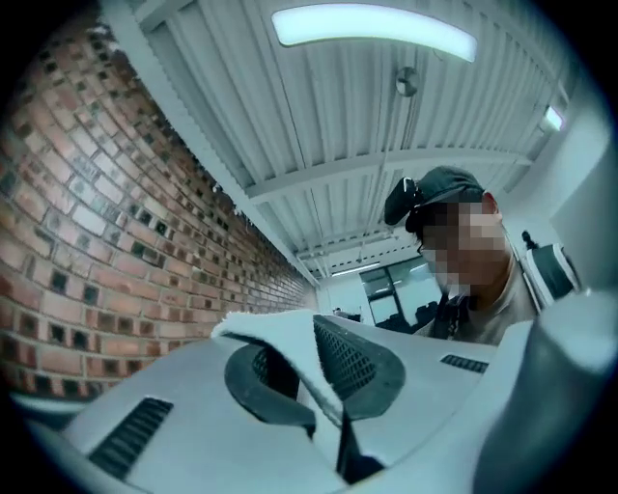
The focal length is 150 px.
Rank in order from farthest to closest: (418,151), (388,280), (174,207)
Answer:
(388,280)
(418,151)
(174,207)

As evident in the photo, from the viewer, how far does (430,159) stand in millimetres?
1171

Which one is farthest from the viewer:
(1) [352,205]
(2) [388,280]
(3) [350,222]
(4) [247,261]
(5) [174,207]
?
(2) [388,280]

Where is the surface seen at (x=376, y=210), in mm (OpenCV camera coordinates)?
(1071, -560, 2132)

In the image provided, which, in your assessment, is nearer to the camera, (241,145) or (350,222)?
(241,145)

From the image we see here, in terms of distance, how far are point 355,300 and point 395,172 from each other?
124.50 inches

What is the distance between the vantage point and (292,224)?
211.6 cm

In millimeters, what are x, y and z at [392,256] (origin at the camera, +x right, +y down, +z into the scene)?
(2380, 277, 3760)

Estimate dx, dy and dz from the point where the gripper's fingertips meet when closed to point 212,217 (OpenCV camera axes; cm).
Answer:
(-55.3, -21.9, 63.4)

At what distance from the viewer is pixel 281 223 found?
2.060m

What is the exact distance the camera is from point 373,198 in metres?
1.881

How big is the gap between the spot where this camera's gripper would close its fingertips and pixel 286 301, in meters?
1.610

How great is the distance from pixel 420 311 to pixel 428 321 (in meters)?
0.374

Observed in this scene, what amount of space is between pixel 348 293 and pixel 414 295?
2.030m

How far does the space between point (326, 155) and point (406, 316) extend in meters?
4.387

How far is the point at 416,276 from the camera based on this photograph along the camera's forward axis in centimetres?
372.1

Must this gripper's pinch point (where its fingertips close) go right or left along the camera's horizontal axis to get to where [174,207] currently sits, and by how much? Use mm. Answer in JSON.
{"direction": "left", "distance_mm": 585}

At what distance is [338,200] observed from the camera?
6.006ft

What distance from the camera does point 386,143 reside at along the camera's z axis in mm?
1181

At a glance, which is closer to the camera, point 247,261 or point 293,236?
point 247,261

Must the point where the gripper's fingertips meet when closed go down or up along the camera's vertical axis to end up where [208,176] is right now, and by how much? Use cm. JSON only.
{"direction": "up", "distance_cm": 48.9}

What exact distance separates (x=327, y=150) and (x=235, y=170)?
0.902 m

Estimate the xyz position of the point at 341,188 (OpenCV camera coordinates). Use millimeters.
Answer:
(402, -697, 1660)

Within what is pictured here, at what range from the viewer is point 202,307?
1.740 ft

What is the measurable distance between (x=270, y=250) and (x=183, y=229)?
3.416ft

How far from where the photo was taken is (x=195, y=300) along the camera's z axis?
507mm

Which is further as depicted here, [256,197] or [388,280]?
[388,280]
